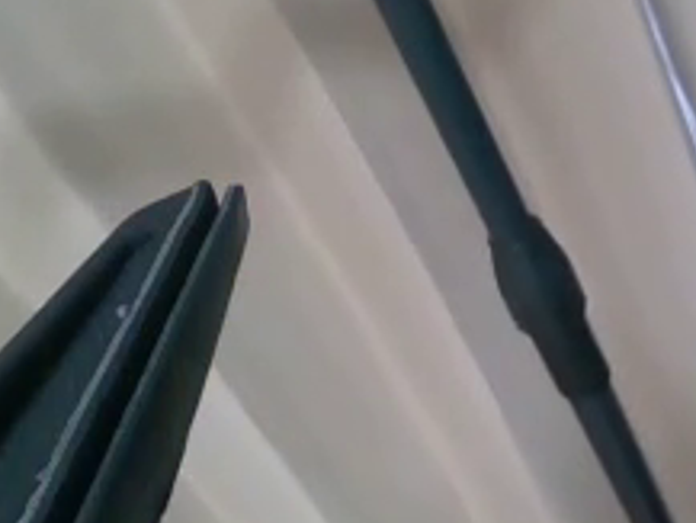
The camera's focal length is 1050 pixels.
distance from camera to pixel 386,280? In m, please. Reply in plain English. Answer: About 0.693 meters from the camera.
What distance separates pixel 588,377 from the camera? In m, please. Reply in plain English. Answer: It's 0.368 meters away.
Now find how far pixel 386,280 is from pixel 588,377. In m, please. Reply in plain English. Answer: Just about 0.331 meters.
Estimate the camera's range to pixel 550,104. In m, please. Reply in plain English. Answer: It's roughly 0.629 meters from the lens.
How do pixel 40,110 and pixel 473,492 compare, which is closer to the camera? Reply in plain English. Answer: Pixel 40,110, by the look of it.
